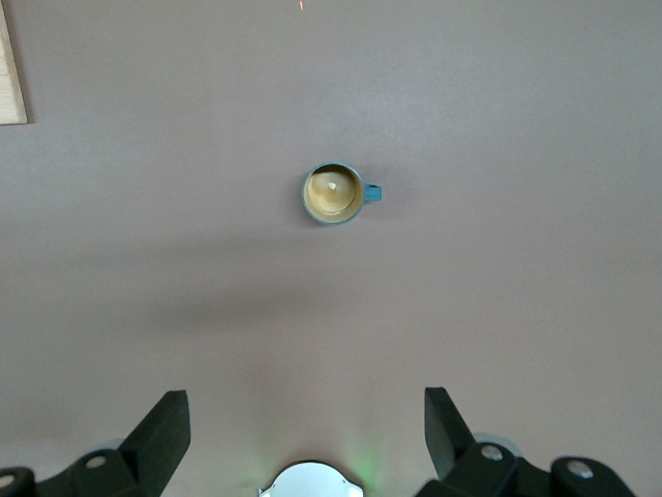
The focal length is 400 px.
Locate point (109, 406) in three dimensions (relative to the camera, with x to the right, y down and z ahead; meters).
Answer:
(-0.388, 0.270, 0.686)

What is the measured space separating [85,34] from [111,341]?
0.47 meters

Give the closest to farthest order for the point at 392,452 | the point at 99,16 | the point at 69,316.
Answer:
the point at 99,16 < the point at 69,316 < the point at 392,452

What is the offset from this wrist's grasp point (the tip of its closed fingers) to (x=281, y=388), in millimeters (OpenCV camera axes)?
(-77, 176, 516)

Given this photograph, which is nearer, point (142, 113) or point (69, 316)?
point (142, 113)

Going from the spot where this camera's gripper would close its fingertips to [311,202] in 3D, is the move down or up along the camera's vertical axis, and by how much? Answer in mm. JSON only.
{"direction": "up", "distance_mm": 132}

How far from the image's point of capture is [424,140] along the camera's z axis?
0.59 meters

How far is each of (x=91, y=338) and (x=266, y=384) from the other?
0.982ft

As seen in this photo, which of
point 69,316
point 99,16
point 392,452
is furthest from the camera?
point 392,452

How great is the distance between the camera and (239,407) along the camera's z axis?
2.253 feet

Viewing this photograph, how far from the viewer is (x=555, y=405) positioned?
2.254 ft

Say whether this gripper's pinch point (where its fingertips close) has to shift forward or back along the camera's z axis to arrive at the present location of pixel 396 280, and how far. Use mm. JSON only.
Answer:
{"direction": "forward", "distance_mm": 476}

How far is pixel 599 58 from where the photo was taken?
22.44 inches

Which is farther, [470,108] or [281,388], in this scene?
[281,388]

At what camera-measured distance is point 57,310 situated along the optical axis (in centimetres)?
64.7

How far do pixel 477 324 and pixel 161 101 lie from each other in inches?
23.57

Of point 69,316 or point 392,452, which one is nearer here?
point 69,316

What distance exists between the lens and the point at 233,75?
57.5 cm

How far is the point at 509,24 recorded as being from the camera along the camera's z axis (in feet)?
1.84

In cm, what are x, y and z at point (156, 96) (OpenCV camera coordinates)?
(-25.9, -22.4, 58.1)

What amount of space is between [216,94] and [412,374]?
53.9cm

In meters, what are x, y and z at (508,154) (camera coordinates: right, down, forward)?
(0.263, -0.143, 0.599)

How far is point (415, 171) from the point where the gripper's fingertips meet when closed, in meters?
0.49

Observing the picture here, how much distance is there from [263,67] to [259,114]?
0.07m

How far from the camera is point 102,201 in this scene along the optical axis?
61.2 cm

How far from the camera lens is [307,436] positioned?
0.70m

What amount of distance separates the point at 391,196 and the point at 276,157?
183 millimetres
